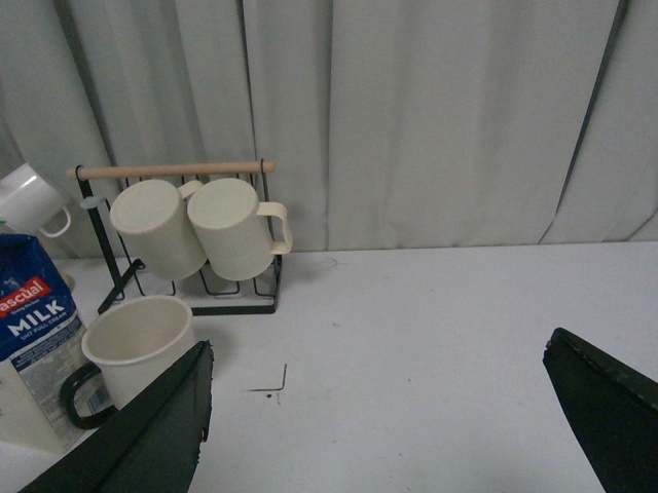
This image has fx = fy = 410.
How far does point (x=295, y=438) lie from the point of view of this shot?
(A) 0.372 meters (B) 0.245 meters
A
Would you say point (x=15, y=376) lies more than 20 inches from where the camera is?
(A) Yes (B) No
B
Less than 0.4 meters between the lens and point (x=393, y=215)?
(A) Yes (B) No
B
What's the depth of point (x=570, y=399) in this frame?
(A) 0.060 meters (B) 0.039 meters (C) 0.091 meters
C
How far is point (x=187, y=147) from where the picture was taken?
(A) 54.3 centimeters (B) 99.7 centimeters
A
